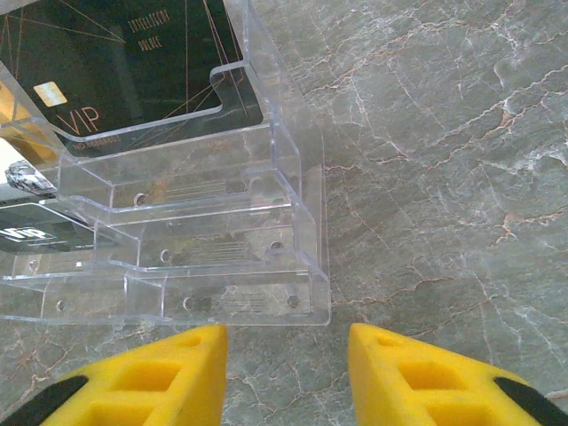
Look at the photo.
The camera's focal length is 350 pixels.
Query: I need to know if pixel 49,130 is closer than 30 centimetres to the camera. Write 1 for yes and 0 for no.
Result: 1
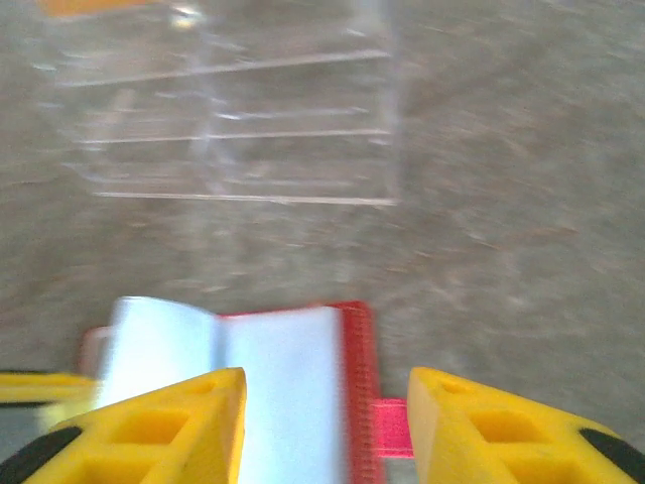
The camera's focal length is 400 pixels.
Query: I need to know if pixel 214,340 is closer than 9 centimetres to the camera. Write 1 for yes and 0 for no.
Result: 0
